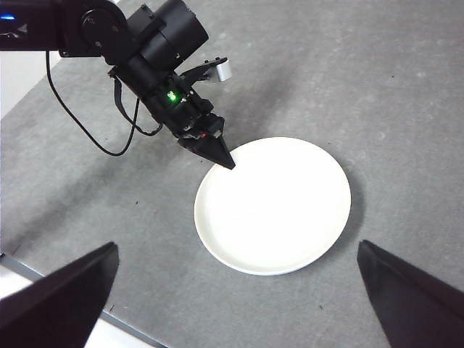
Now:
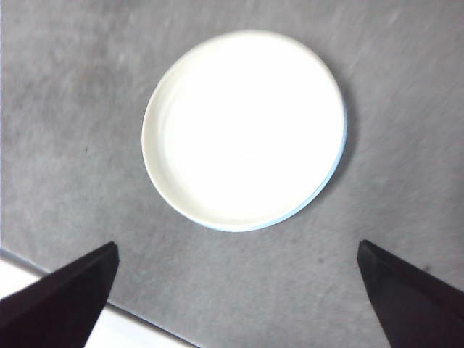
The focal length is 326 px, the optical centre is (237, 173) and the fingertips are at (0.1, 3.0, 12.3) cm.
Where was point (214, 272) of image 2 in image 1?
[232, 311]
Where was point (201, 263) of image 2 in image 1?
[223, 303]
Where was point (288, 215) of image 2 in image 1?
[299, 267]
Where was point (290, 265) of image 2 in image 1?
[296, 309]
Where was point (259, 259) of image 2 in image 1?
[271, 303]
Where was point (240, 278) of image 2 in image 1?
[254, 317]
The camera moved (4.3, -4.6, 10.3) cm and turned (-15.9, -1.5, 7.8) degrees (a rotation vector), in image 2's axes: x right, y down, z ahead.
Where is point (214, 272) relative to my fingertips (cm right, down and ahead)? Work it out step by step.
Same point in image 1: (232, 311)
Lens distortion: small
Corrected for the turn = (232, 311) rotated by (15.9, 1.5, -7.8) degrees = (252, 212)
Parallax in y = 212 - 272 = -60 px
Pixels from centre = 212 - 173 = 39 px
Depth = (focal length × move down - pixels from centre × move ahead) / parallax = (326 × (-4.6) - 39 × 10.3) / (-60) = (-1499.6 - 401.7) / (-60) = -1901.3 / (-60) = 31.7 cm
Right of the camera = (x - centre x) × depth / focal length = (214 - 237) × 31.7 / 326 = -2.2 cm
Down from the camera = (y - centre y) × depth / focal length = (272 - 173) × 31.7 / 326 = 9.6 cm
From the fingertips = (right, down, depth) - fingertips = (-2.2, 9.6, 31.7) - (0.1, 3.0, 12.3) = (-2.3, 6.6, 19.4) cm
Between the fingers? no
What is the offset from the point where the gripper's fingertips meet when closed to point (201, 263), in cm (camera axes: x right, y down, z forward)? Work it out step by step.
Same point in image 1: (223, 303)
Lens distortion: small
Corrected for the turn = (223, 303) rotated by (15.9, 1.5, -7.8) degrees = (243, 207)
Parallax in y = 207 - 263 = -56 px
Pixels from centre = 207 - 173 = 34 px
Depth = (focal length × move down - pixels from centre × move ahead) / parallax = (326 × (-4.6) - 34 × 10.3) / (-56) = (-1499.6 - 350.2) / (-56) = -1849.8 / (-56) = 33.0 cm
Right of the camera = (x - centre x) × depth / focal length = (201 - 237) × 33.0 / 326 = -3.6 cm
Down from the camera = (y - centre y) × depth / focal length = (263 - 173) × 33.0 / 326 = 9.1 cm
From the fingertips = (right, down, depth) - fingertips = (-3.6, 9.1, 33.0) - (0.1, 3.0, 12.3) = (-3.7, 6.1, 20.7) cm
Between the fingers? no
